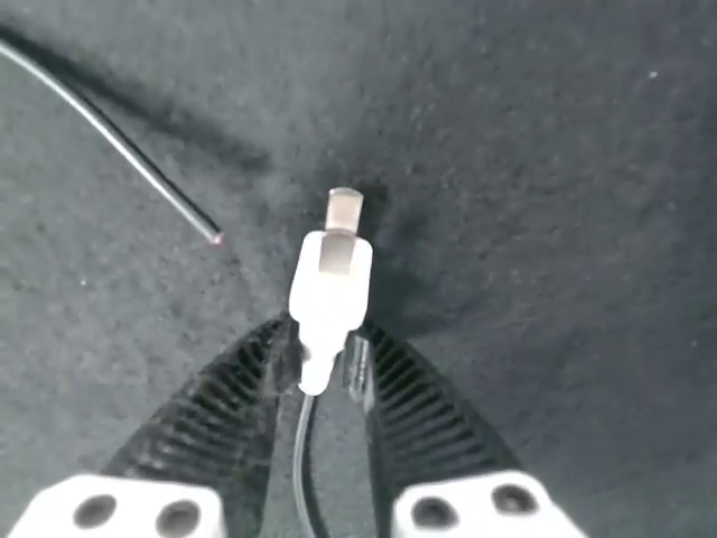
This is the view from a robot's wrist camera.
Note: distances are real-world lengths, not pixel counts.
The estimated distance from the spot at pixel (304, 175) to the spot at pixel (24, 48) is fifty-seven millimetres.
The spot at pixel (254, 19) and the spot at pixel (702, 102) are eighty-five millimetres apart.
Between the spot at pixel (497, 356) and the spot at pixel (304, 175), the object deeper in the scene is the spot at pixel (497, 356).
